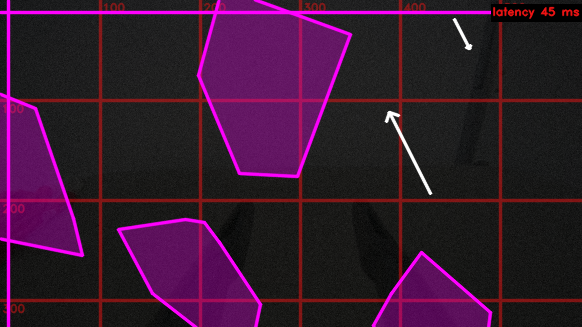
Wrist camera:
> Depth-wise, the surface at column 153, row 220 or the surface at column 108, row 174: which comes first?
The surface at column 153, row 220
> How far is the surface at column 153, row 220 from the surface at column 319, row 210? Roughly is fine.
26 cm
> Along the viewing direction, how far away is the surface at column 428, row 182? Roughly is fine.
39 cm
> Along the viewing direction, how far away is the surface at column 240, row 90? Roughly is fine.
59 cm
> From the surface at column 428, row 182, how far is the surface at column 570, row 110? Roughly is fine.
49 cm
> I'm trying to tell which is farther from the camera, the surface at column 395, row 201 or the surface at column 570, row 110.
The surface at column 570, row 110
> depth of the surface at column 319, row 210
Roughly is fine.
35 cm
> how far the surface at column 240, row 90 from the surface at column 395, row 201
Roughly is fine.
43 cm
